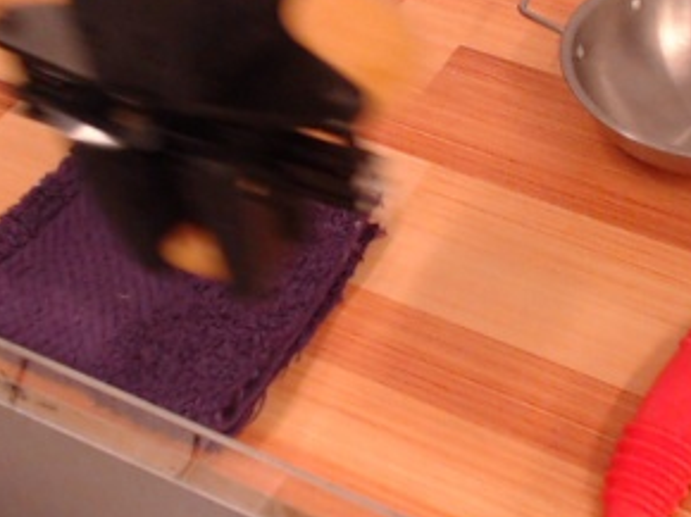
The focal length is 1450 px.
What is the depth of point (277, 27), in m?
0.32
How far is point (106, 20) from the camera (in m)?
0.30
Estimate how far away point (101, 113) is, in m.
0.34
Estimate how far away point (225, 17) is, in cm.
31.5
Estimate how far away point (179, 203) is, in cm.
36.6
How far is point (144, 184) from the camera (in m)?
0.35
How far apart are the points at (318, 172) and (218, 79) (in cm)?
2.9
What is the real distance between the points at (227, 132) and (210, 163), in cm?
0.8
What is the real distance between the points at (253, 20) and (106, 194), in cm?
5.9
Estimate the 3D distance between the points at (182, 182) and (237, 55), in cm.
5.8
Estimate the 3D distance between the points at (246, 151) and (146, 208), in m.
0.05
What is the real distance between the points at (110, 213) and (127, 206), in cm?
0.9
